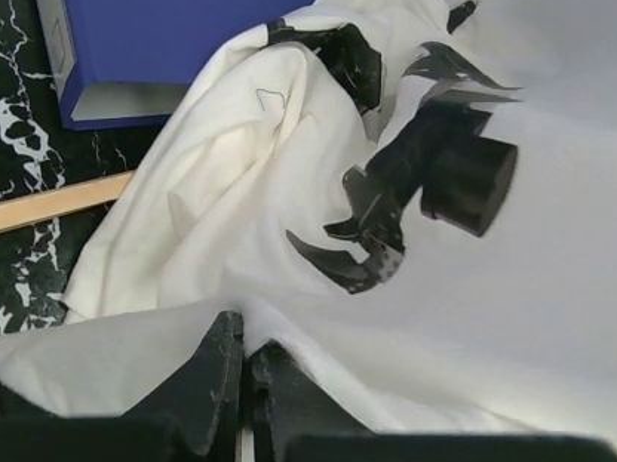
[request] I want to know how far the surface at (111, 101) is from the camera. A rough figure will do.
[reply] It's roughly 35 cm from the lens.
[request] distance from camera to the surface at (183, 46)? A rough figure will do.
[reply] 33 cm.
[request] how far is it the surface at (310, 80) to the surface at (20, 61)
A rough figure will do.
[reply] 18 cm or so.
